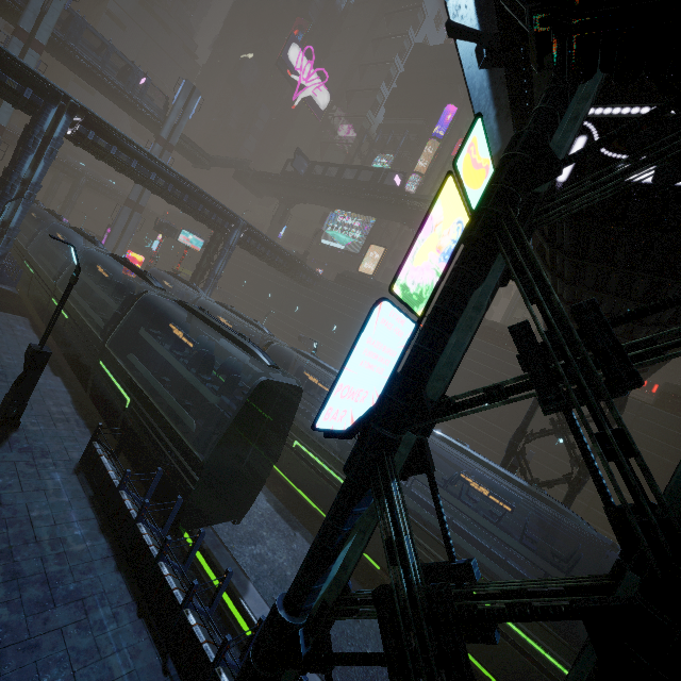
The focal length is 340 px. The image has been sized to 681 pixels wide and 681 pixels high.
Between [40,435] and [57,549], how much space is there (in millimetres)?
4552

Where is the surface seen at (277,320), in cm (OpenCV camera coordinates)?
(-812, -252, 4366)

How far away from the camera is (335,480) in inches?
556

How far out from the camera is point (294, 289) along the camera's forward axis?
43.5 m

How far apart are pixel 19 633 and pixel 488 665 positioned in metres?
11.8

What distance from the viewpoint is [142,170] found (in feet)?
79.3

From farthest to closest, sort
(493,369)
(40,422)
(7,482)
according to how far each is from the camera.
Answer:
(493,369)
(40,422)
(7,482)

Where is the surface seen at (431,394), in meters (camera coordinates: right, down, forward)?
(1.19, 0.70, 4.45)

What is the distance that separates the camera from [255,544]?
469 inches

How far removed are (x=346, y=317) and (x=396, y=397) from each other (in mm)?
34376

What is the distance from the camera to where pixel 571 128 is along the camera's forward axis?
4359mm

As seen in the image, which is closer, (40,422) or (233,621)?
(233,621)

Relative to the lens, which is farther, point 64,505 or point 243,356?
point 243,356

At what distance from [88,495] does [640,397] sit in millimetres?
41895

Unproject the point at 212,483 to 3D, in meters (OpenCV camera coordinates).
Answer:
(-3.49, 3.90, 9.27)

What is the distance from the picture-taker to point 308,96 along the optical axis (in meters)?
69.5

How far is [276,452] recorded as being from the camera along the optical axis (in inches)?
427

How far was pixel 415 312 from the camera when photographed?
3.51 metres

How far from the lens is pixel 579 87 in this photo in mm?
3939

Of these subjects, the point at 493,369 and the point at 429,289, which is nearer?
the point at 429,289

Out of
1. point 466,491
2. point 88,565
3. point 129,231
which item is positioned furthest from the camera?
point 129,231

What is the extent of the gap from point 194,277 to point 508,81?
31.6 metres

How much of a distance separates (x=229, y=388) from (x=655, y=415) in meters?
27.4
